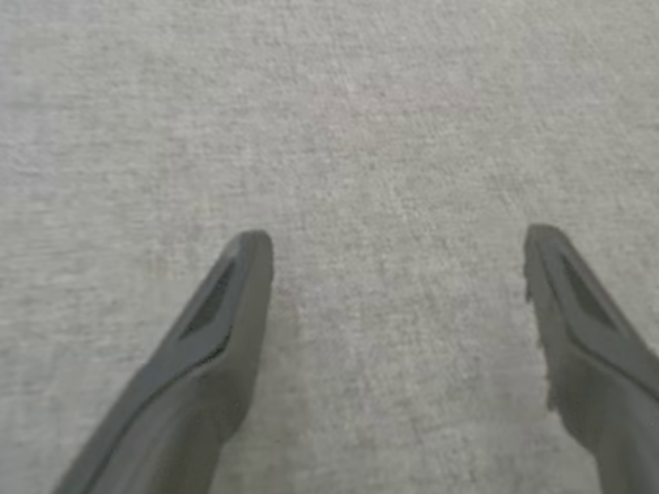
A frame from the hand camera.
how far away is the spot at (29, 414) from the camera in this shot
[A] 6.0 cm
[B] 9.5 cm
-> [B]
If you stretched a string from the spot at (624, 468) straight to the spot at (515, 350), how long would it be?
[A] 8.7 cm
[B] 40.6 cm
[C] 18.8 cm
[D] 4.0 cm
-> [D]
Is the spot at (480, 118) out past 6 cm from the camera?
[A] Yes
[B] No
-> [A]
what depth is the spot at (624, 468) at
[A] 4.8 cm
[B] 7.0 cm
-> [B]
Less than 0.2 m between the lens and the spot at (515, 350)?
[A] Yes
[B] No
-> [A]
